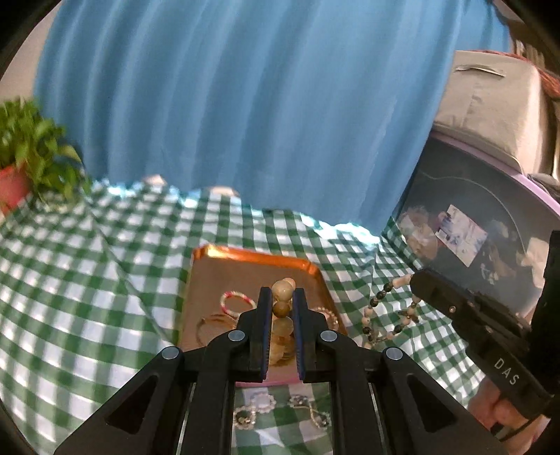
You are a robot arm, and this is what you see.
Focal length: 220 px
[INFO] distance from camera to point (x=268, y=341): 7.9 cm
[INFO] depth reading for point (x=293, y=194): 55.4 cm
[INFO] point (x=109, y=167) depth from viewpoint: 39.7 cm
